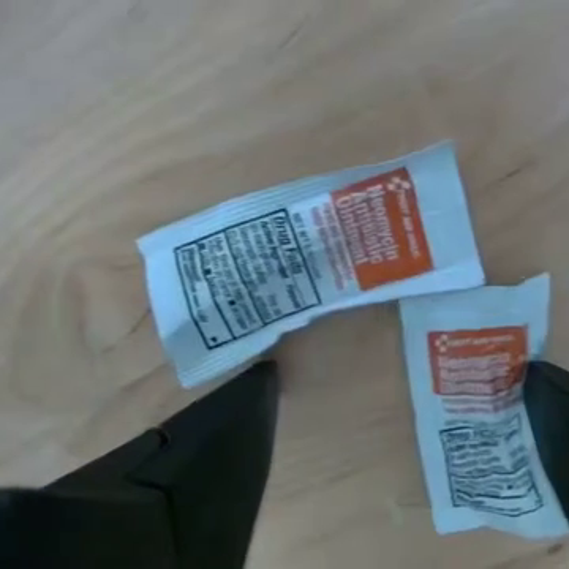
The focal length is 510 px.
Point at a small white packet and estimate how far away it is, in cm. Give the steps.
Location: (353, 237)
Edge pixels: (153, 314), (466, 203)
Apparent size = √((466 − 153)² + (314 − 203)²) = 332 px
Actual size ≈ 6.3 cm
Depth = focal length × actual size ÷ apparent size = 510 × 6.3 ÷ 332 = 9.7 cm
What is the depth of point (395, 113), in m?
0.088
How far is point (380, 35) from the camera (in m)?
0.084
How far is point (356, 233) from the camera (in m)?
0.095
